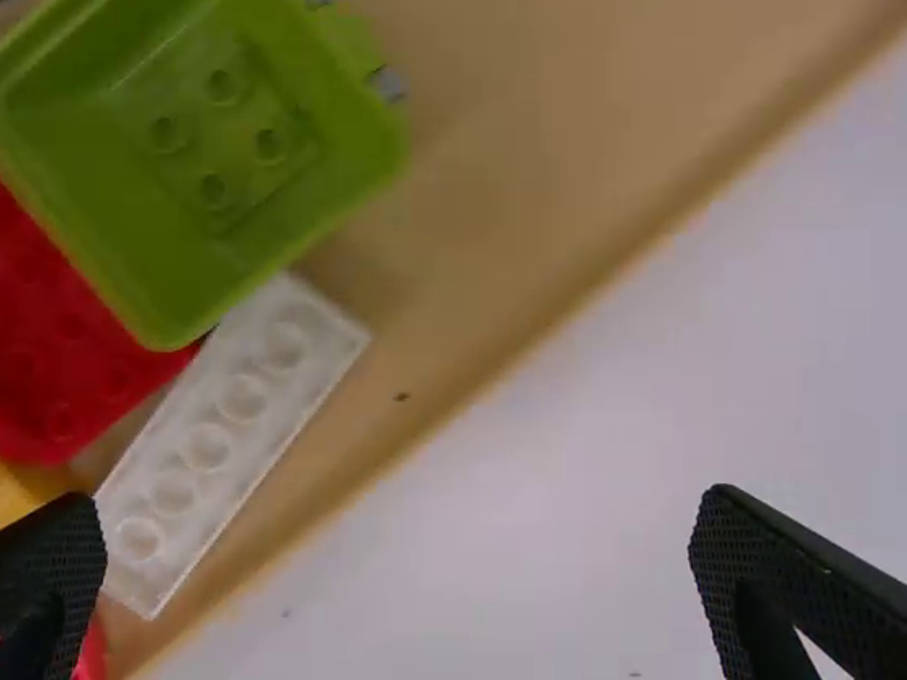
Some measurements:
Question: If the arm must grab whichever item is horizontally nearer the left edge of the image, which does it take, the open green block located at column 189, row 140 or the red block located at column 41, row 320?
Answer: the red block

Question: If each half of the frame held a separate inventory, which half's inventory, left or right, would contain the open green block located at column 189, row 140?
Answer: left

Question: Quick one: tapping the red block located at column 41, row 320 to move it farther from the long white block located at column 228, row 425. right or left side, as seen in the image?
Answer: right

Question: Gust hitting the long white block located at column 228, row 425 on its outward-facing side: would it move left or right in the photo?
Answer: right

